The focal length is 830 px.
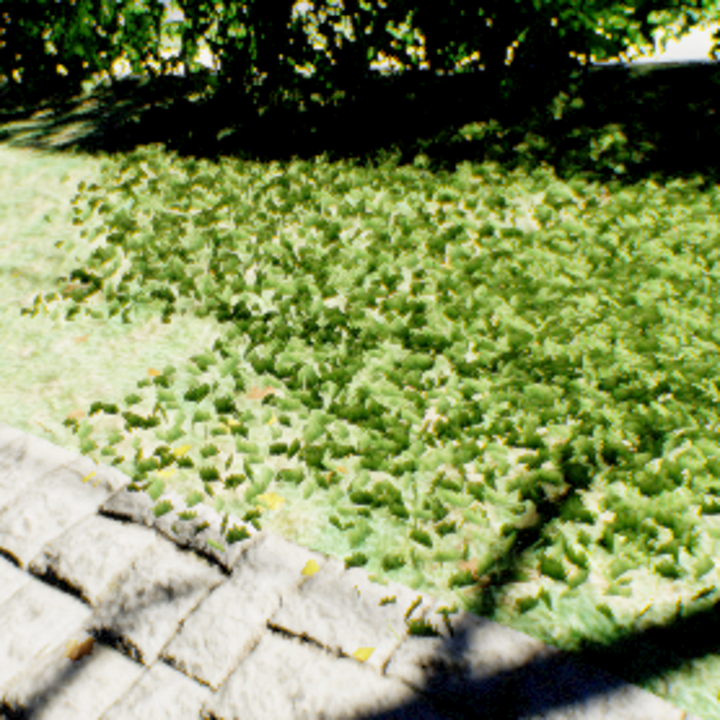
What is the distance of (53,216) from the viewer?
693 centimetres

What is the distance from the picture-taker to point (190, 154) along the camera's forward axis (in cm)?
759

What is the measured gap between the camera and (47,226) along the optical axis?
265 inches

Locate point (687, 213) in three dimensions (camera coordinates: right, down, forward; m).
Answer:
(1.84, -0.83, 5.04)

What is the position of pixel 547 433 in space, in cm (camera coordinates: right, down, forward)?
(77, 32, 359)

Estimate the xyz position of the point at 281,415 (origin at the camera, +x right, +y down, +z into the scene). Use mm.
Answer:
(-390, 267, 3870)

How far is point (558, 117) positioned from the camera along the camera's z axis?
22.8ft

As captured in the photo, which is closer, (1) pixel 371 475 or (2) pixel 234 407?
(1) pixel 371 475

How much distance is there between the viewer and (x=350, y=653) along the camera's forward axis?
2.73 meters

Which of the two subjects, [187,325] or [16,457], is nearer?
[16,457]

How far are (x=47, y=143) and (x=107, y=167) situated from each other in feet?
5.59

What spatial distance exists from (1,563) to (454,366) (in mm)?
2231

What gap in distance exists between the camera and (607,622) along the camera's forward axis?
274 centimetres

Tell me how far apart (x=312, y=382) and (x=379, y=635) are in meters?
1.59

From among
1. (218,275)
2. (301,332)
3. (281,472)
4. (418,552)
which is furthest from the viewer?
(218,275)

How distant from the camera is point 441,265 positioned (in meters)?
5.05

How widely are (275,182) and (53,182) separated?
2.65 m

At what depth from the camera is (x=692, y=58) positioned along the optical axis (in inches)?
289

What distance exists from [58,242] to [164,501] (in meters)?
3.55

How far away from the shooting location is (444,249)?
5.20 meters

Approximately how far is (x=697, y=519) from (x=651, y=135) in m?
3.87

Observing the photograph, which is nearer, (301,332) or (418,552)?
(418,552)

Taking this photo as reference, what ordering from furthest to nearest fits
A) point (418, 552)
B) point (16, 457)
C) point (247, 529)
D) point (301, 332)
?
1. point (301, 332)
2. point (16, 457)
3. point (247, 529)
4. point (418, 552)
